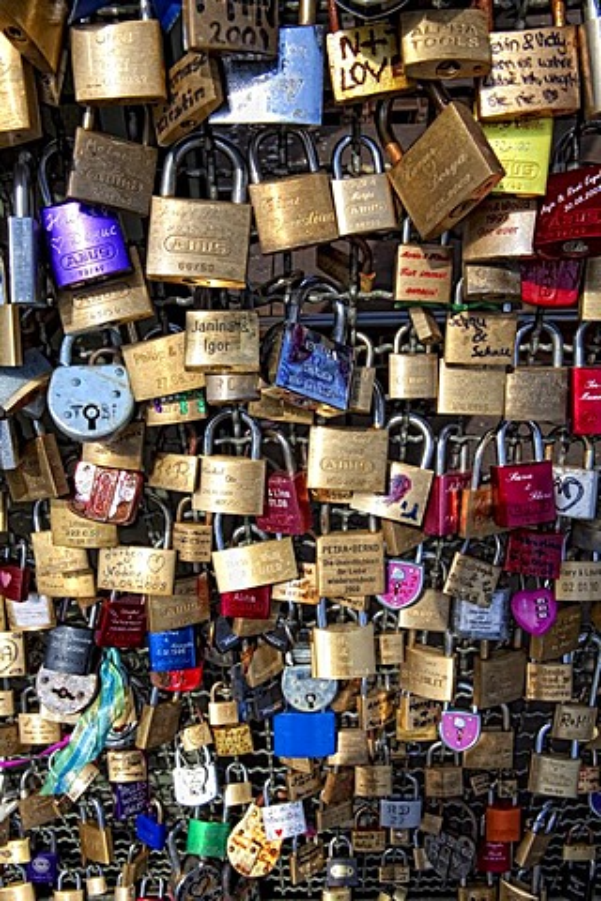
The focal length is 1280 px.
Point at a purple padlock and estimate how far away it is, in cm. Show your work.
Position in the image: (79, 237)
Opposite edges: (40, 160), (104, 278)
Apparent size = √((104 - 40)² + (278 - 160)²) = 134 px
True size ≈ 6.7 cm
Depth = focal length · true size / apparent size = 1280 · 6.7 / 134 = 64.0 cm
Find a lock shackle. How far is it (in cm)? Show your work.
Position in the image: (200, 145)
Opposite edges: (166, 162), (246, 171)
Apparent size = √((246 - 166)² + (171 - 162)²) = 81 px
True size ≈ 4.1 cm
Depth = focal length · true size / apparent size = 1280 · 4.1 / 81 = 64.8 cm
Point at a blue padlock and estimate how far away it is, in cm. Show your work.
Position in the image: (305, 734)
Opposite edges: (275, 736), (335, 733)
Apparent size = √((335 - 275)² + (736 - 733)²) = 60 px
True size ≈ 3.6 cm
Depth = focal length · true size / apparent size = 1280 · 3.6 / 60 = 76.8 cm
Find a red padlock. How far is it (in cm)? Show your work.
Position in the image: (446, 488)
Opposite edges: (440, 535), (455, 425)
Apparent size = √((455 - 440)² + (535 - 425)²) = 111 px
True size ≈ 6.2 cm
Depth = focal length · true size / apparent size = 1280 · 6.2 / 111 = 71.5 cm
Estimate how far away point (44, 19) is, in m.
0.60
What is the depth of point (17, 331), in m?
0.66
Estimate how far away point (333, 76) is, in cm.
62.1
